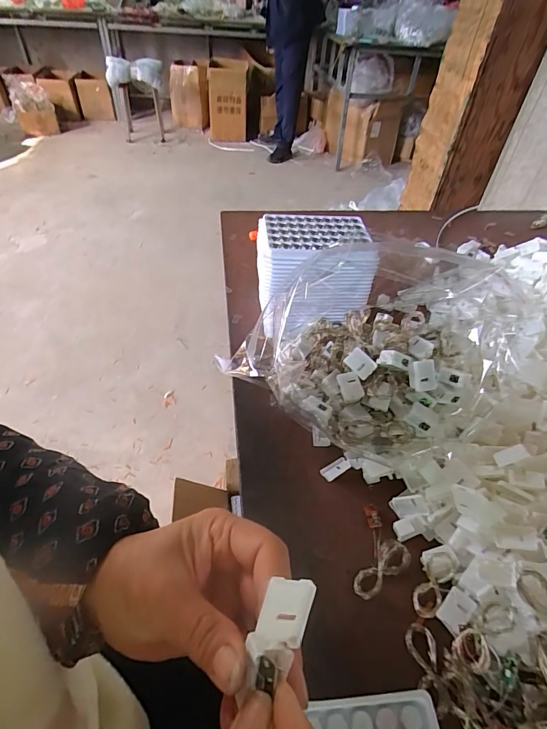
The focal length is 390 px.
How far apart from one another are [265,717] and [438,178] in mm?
1467

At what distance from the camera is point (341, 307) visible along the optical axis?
1.529 feet

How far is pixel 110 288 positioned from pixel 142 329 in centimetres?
28.5

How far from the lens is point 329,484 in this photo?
368mm

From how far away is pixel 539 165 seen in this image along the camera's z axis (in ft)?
3.608

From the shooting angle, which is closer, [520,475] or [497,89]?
[520,475]

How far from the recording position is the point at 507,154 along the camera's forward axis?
119.9cm

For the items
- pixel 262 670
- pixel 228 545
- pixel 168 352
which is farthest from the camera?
pixel 168 352

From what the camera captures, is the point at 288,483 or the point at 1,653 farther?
the point at 288,483

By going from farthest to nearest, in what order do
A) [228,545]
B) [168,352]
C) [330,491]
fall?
[168,352], [330,491], [228,545]

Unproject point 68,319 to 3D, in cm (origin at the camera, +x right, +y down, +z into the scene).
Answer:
(-83.1, -18.4, 157.7)

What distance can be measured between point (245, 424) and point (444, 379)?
205mm

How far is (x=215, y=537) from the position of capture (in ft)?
0.686

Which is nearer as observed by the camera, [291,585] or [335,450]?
[291,585]

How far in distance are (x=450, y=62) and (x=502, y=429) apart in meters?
1.308

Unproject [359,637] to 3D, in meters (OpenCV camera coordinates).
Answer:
(0.064, 0.203, 0.289)

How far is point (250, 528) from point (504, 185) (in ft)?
4.621

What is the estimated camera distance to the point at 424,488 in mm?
346

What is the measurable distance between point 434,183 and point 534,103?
1.034 ft

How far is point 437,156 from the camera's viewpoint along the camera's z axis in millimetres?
1280

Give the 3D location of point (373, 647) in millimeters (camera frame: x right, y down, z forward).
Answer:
(73, 207, 284)

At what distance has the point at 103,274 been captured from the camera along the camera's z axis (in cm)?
175.0

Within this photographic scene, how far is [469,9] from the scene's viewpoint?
1.059 meters
